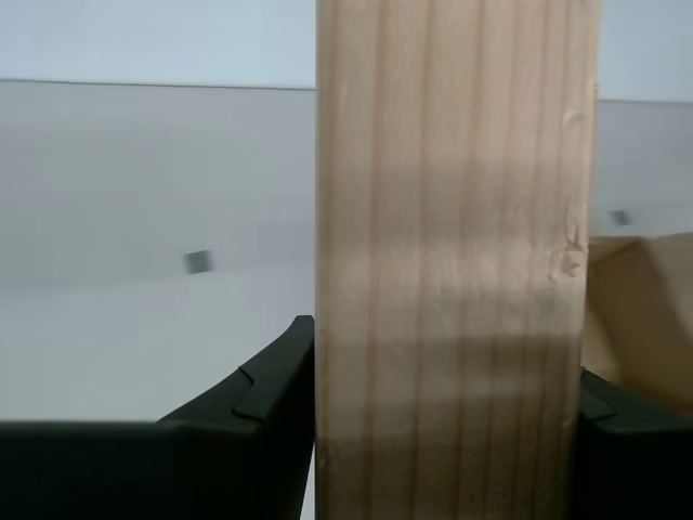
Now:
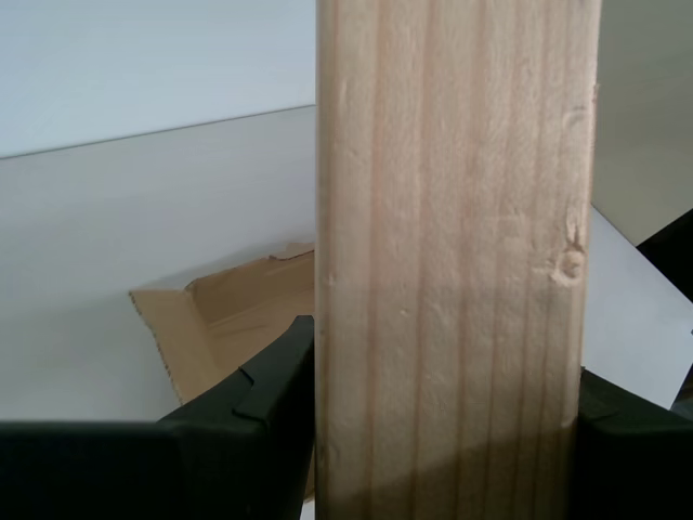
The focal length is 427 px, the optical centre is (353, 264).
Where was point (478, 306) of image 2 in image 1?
moved
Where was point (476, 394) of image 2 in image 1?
moved
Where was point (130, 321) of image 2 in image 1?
hidden
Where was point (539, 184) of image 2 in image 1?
moved
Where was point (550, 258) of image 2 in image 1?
moved
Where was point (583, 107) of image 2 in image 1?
moved
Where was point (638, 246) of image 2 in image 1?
out of view
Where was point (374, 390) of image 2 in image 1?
moved
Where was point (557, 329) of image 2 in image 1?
moved
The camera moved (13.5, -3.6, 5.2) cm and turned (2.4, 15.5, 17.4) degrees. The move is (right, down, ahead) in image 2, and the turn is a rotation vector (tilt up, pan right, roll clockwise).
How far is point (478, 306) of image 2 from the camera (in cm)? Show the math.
In image 1: it moved, so can't triangulate
Estimated depth ~ 6.6 cm
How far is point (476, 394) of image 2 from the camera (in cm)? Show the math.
In image 1: it moved, so can't triangulate
Estimated depth ~ 6.7 cm
